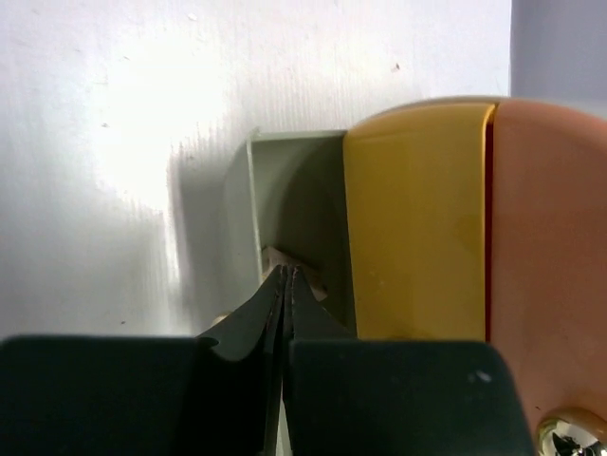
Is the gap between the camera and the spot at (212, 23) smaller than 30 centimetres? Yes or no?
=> yes
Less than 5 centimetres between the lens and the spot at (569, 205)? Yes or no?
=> no
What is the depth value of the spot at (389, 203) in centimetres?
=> roughly 16.9 centimetres
